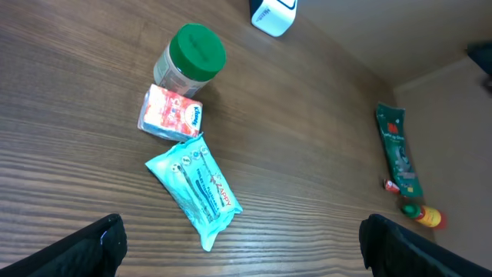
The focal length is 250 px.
Tell me the distance between the teal wipes pack at (185, 168) and the red-and-white packet at (170, 119). Answer in mm. 63 mm
Could you tell me the width of the red-and-white packet at (170, 119), in mm? 71 mm
Can you tell how far the red-and-white packet at (170, 119) is from the camera, in mm? 302 mm
